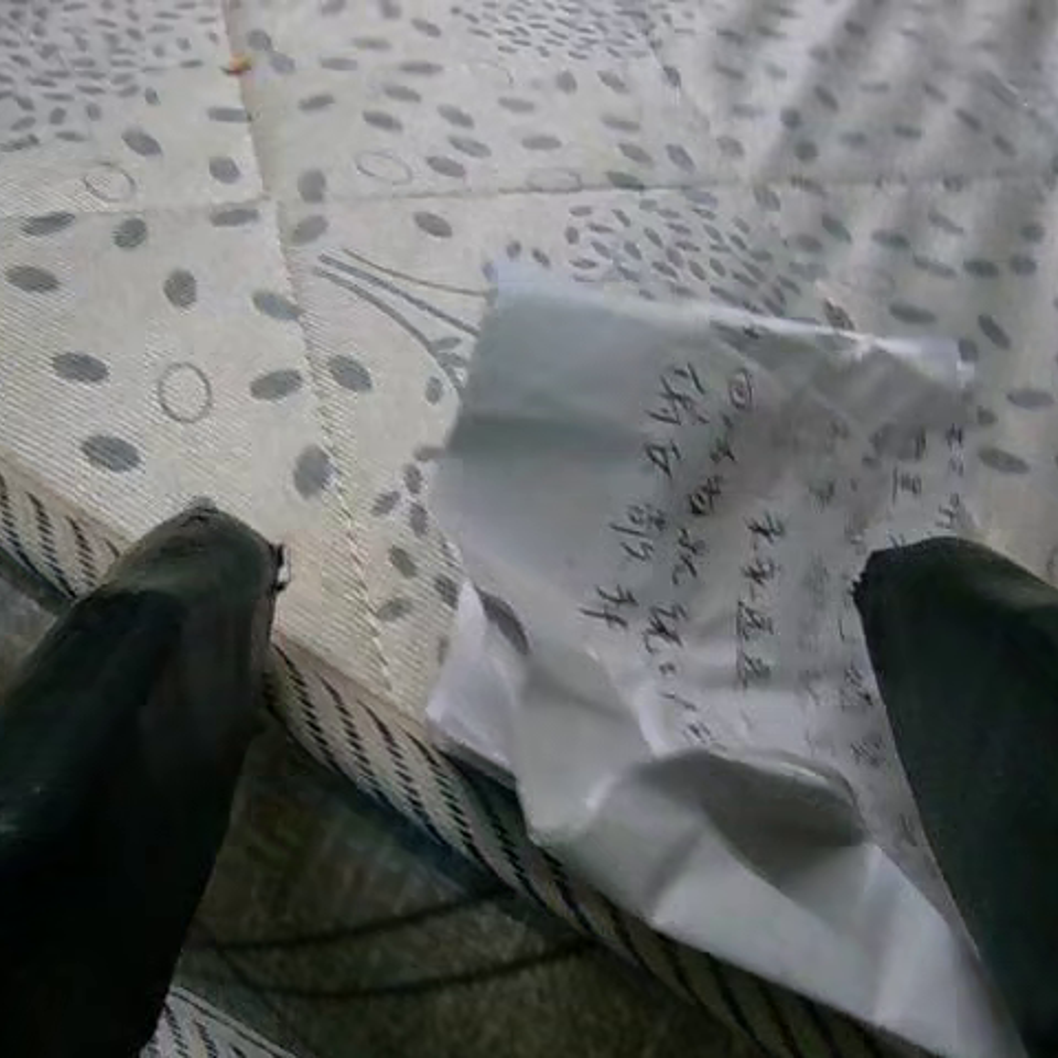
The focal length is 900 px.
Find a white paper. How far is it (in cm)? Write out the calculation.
Position in the image: (671, 483)
Edge pixels: (677, 307), (731, 959)
Apparent size = sqrt((731 - 677)**2 + (959 - 307)**2) = 654 px
True size ~ 6.5 cm
Depth = focal length * true size / apparent size = 900 * 6.5 / 654 = 8.9 cm
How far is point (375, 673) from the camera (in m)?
0.111
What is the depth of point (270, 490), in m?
0.125
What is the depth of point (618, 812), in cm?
7.9
